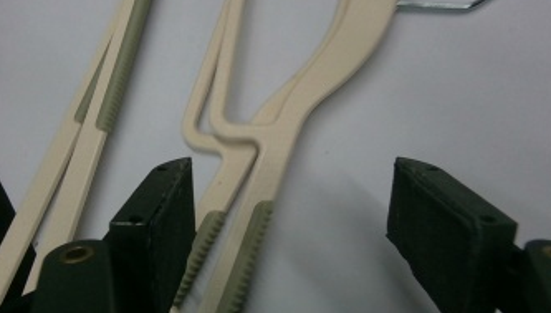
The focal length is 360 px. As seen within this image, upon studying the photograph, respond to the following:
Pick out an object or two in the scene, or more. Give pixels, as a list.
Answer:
- cream hangers (258, 168)

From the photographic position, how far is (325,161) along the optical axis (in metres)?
0.13

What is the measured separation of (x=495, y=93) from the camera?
0.438 feet

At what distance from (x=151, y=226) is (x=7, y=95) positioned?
15.7cm

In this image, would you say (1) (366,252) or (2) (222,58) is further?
(2) (222,58)

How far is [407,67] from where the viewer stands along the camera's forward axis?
0.14m

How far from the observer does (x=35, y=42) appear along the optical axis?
181 millimetres

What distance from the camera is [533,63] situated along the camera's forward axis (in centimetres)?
13.5

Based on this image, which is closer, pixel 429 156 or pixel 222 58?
pixel 429 156

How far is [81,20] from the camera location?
0.595 ft

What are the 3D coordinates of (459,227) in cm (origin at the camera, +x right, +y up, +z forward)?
(3.5, -1.4, 7.0)

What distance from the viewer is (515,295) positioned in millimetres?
65

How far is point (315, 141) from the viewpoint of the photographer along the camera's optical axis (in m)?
0.14

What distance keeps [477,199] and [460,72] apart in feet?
0.27

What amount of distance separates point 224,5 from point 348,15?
0.06 meters

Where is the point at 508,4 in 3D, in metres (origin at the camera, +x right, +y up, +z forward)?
(0.092, 0.061, 0.146)

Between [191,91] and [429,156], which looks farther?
[191,91]

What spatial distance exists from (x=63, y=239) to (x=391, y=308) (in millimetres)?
121
